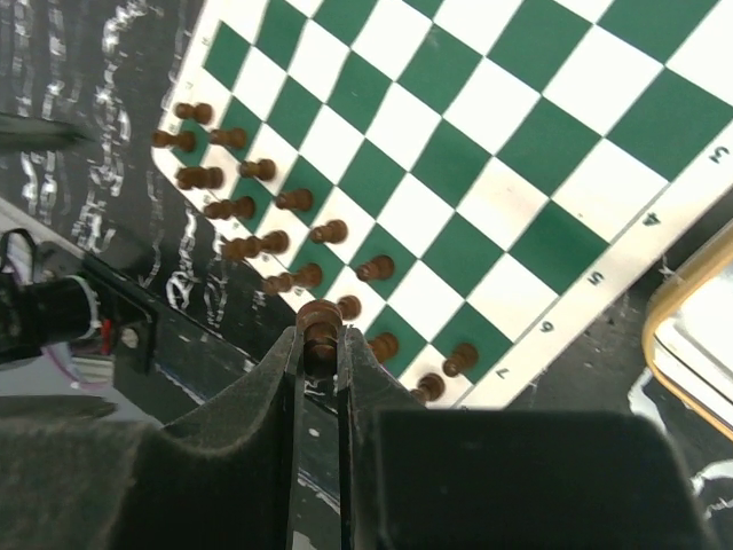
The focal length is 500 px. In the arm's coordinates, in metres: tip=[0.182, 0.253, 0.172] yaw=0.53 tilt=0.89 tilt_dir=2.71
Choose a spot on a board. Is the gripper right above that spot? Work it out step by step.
Board: pixel (517, 134)
Spot straight below the gripper: (490, 269)
Offset right in the picture ~ 0.011 m
Offset up in the picture ~ 0.071 m
Picture right, in the arm's axes = (cos(yaw), sin(yaw)) = (cos(0.53), sin(0.53)) = (0.863, 0.506)
Picture up, in the arm's axes = (-sin(yaw), cos(yaw)) = (-0.506, 0.863)
Move = offset right * picture right + offset up * picture up = 0.011 * (0.863, 0.506) + 0.071 * (-0.506, 0.863) = (-0.026, 0.067) m
Target = tip + move = (0.182, 0.253) + (-0.026, 0.067) = (0.156, 0.320) m
Distance to move = sqrt((-0.026)**2 + 0.067**2) = 0.072 m
Lined up (within 0.02 m)? 0.072 >= 0.02, so no
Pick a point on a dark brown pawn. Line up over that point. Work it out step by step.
Dark brown pawn: pixel (463, 358)
Spot straight below the gripper: (490, 269)
Offset right in the picture ~ -0.008 m
Offset up in the picture ~ -0.050 m
Picture right, in the arm's axes = (cos(yaw), sin(yaw)) = (cos(0.53), sin(0.53)) = (0.863, 0.506)
Picture up, in the arm's axes = (-sin(yaw), cos(yaw)) = (-0.506, 0.863)
Move = offset right * picture right + offset up * picture up = -0.008 * (0.863, 0.506) + (-0.050) * (-0.506, 0.863) = (0.018, -0.047) m
Target = tip + move = (0.182, 0.253) + (0.018, -0.047) = (0.200, 0.206) m
Distance to move = sqrt(0.018**2 + (-0.047)**2) = 0.050 m
Lined up already (within 0.02 m)? 0.050 >= 0.02, so no
